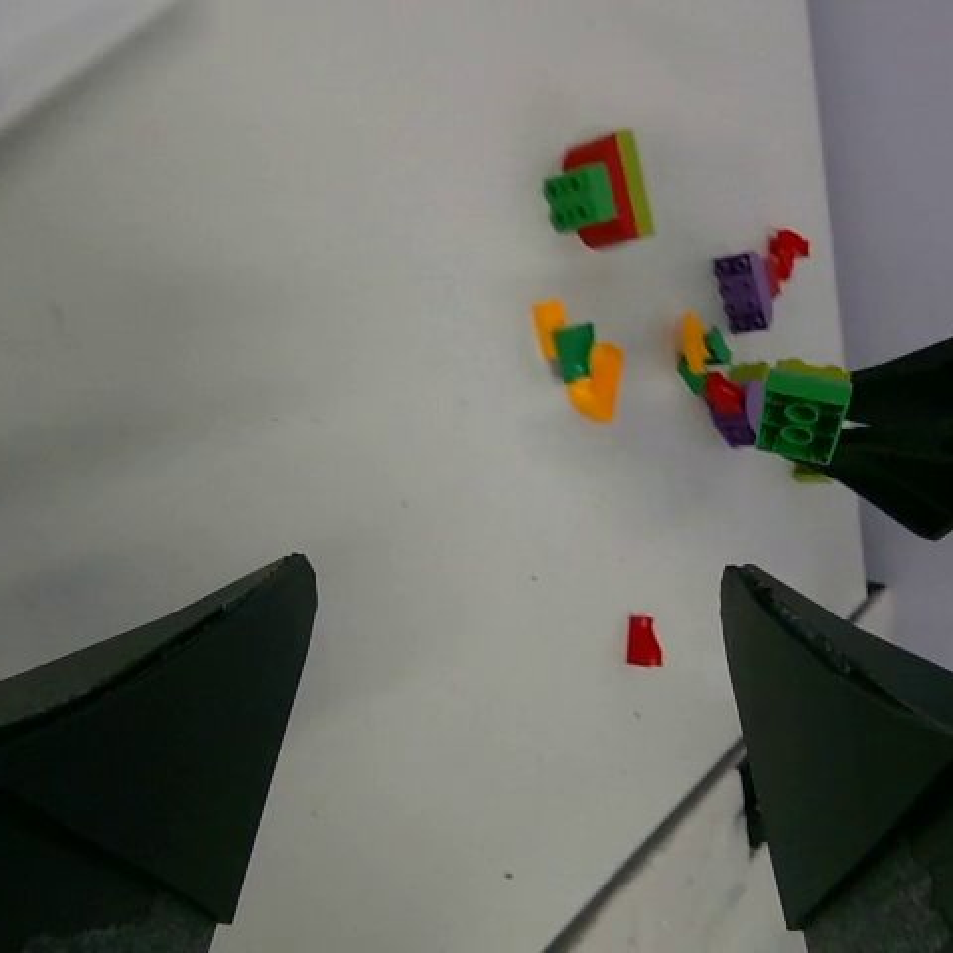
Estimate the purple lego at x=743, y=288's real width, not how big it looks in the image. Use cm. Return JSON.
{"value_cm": 3.7}

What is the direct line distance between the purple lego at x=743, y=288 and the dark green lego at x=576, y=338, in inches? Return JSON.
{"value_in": 8.6}

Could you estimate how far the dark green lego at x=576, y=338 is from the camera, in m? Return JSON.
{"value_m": 0.436}

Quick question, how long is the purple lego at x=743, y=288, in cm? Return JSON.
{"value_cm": 5.8}

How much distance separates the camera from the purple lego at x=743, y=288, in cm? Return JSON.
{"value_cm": 59.5}

